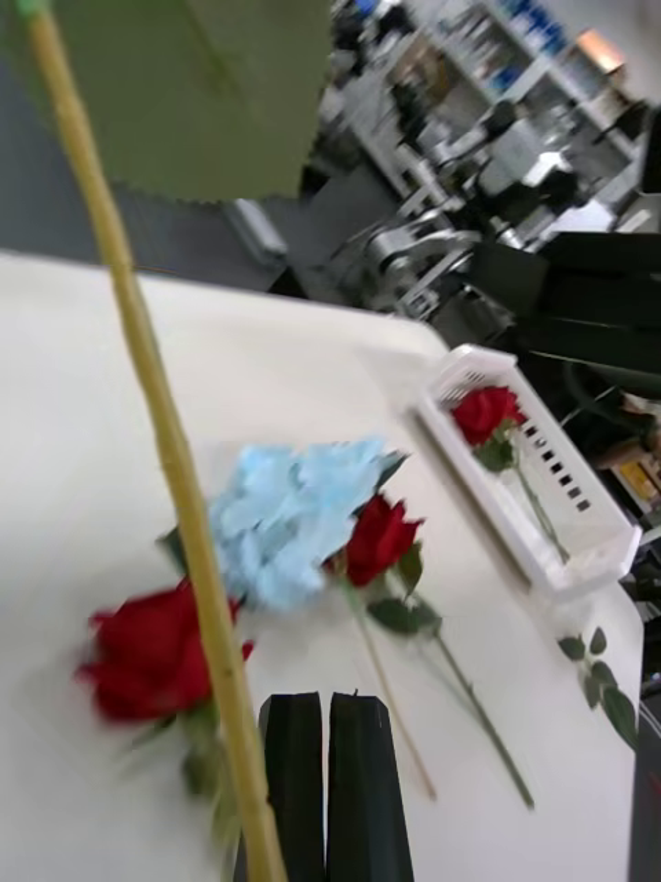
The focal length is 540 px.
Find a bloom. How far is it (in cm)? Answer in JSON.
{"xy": [379, 534], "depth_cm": 45.1}
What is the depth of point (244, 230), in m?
2.64
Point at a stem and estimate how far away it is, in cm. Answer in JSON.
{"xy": [467, 686], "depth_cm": 50.0}
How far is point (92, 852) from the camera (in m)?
0.24
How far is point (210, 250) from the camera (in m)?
2.38
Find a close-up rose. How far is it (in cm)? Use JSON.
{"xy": [152, 656], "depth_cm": 25.6}
